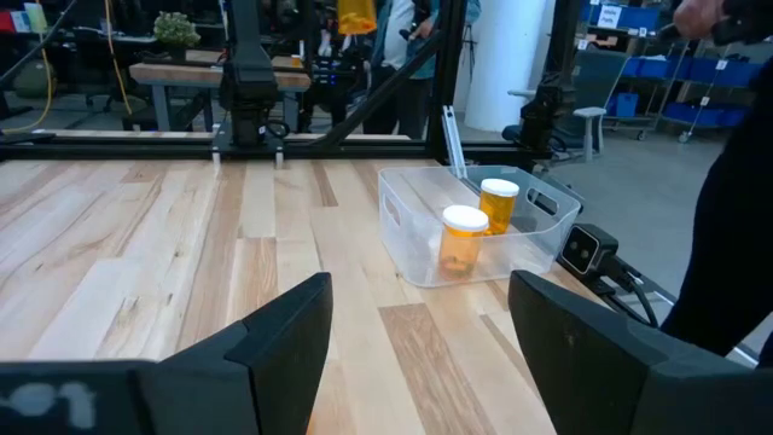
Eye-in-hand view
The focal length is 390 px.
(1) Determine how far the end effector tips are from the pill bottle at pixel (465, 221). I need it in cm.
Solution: About 28.4 cm
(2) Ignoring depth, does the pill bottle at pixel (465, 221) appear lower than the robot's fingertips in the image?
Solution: No
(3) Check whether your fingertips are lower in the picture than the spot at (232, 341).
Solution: No
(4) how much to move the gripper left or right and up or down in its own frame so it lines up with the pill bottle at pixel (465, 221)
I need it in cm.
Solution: Right: 6.4 cm, down: 7.6 cm
